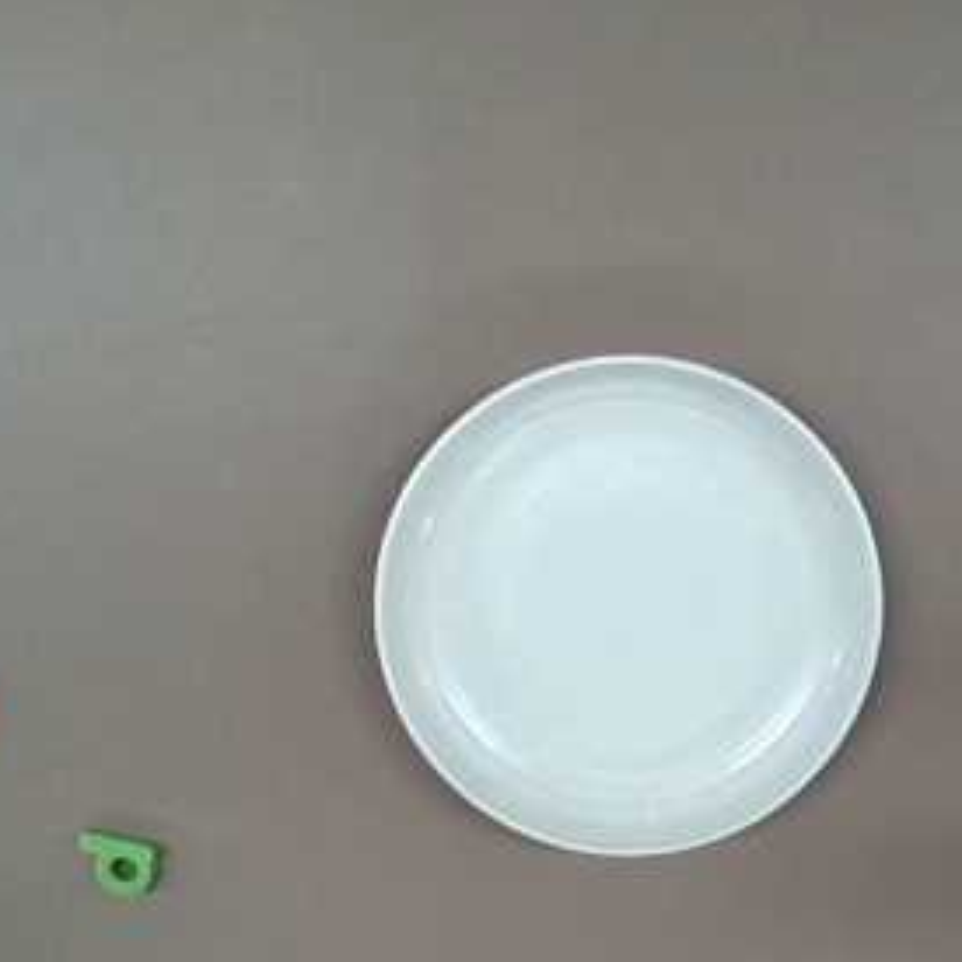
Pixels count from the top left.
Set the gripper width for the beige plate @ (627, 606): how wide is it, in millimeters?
198
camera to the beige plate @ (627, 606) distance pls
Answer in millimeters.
549
